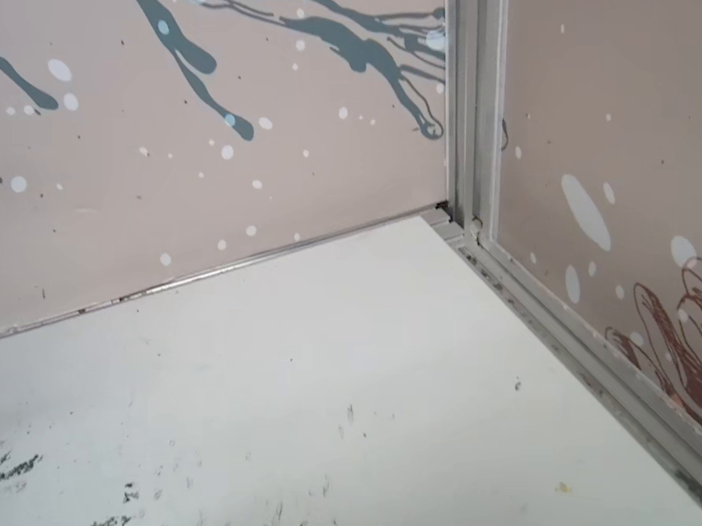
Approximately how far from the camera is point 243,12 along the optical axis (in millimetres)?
426

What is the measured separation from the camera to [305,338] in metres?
0.378

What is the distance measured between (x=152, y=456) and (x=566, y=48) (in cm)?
36.7

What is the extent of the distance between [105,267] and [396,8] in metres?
0.318

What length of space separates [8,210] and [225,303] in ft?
0.592

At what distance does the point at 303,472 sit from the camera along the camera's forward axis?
286 mm

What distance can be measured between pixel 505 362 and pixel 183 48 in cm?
32.1

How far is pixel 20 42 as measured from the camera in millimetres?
395

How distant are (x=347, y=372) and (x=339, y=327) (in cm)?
4.6

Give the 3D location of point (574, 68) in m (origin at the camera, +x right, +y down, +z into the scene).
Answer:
(0.154, -0.122, 0.373)

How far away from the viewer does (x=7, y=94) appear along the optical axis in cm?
40.4

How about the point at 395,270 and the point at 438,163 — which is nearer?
the point at 395,270

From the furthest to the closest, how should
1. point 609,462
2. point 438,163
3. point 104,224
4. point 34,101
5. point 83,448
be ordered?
point 438,163 > point 104,224 > point 34,101 > point 83,448 > point 609,462

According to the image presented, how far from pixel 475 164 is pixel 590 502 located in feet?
1.074

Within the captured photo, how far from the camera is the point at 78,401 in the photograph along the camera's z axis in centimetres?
35.4

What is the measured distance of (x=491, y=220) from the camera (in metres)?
0.523

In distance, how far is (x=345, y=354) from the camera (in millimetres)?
360

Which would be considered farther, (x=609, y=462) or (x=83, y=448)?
(x=83, y=448)

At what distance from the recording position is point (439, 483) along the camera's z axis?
268 millimetres

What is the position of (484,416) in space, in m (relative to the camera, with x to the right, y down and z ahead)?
(0.079, 0.086, 0.301)

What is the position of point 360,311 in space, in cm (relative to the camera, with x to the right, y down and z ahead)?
(0.8, 3.6, 39.5)

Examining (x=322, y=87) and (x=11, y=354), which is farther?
(x=322, y=87)

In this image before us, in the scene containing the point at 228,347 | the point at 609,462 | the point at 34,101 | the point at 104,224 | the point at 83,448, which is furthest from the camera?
the point at 104,224
